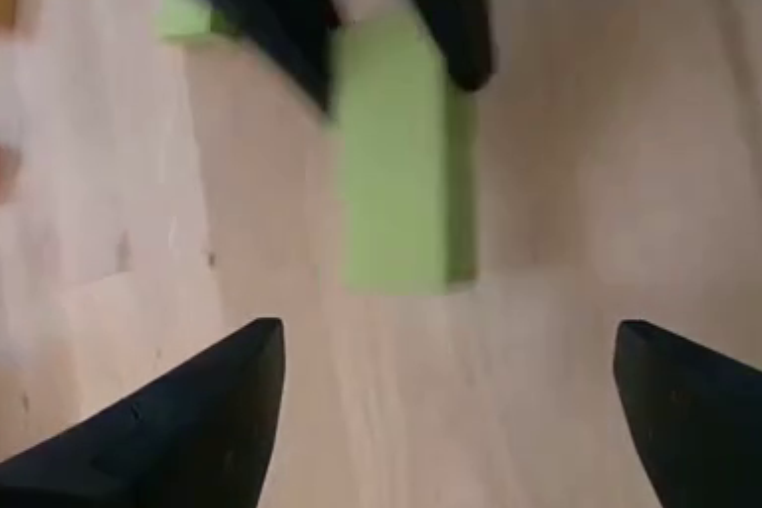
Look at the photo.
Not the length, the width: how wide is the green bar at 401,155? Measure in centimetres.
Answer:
3.4
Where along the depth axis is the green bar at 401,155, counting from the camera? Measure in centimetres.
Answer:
15.2
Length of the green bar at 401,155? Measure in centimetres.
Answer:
6.6
